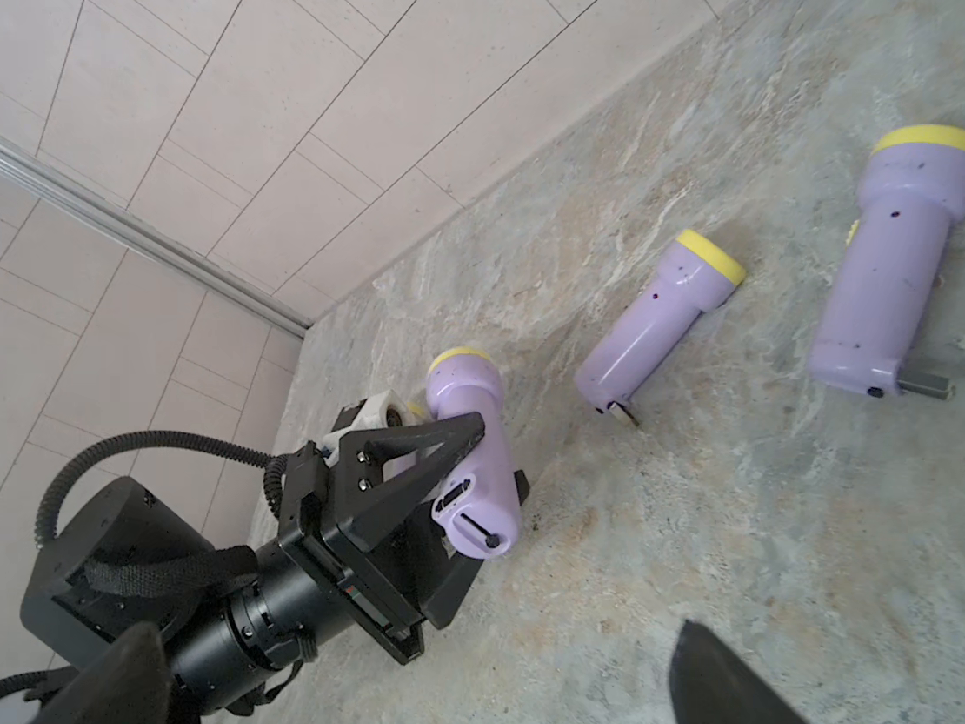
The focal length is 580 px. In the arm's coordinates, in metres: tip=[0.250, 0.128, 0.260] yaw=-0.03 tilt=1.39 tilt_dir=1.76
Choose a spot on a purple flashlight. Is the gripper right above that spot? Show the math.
Purple flashlight: pixel (477, 506)
Where the gripper would land: below the image
Gap right in the image ≈ -0.085 m
Gap up in the image ≈ 0.103 m
Image right, in the arm's axes = (cos(yaw), sin(yaw)) = (cos(-0.03), sin(-0.03)) = (1.000, -0.030)
Image up, in the arm's axes = (-sin(yaw), cos(yaw)) = (0.030, 1.000)
Move = gap right × image right + gap up × image up = -0.085 × (1.000, -0.030) + 0.103 × (0.030, 1.000) = (-0.082, 0.106) m
Goal = tip + move = (0.250, 0.128) + (-0.082, 0.106) = (0.168, 0.234) m
Length of the move = √((-0.082)² + 0.106²) = 0.134 m
Lined up (within 0.02 m)? 0.134 ≥ 0.02, so no
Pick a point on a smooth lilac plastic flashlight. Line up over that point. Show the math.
Smooth lilac plastic flashlight: pixel (924, 177)
Where the gripper would land: below the image
Gap right in the image ≈ 0.122 m
Gap up in the image ≈ 0.206 m
Image right, in the arm's axes = (cos(yaw), sin(yaw)) = (cos(-0.03), sin(-0.03)) = (1.000, -0.030)
Image up, in the arm's axes = (-sin(yaw), cos(yaw)) = (0.030, 1.000)
Move = gap right × image right + gap up × image up = 0.122 × (1.000, -0.030) + 0.206 × (0.030, 1.000) = (0.128, 0.202) m
Goal = tip + move = (0.250, 0.128) + (0.128, 0.202) = (0.378, 0.330) m
Length of the move = √(0.128² + 0.202²) = 0.239 m
Lined up before the move (within 0.02 m)? 0.239 ≥ 0.02, so no
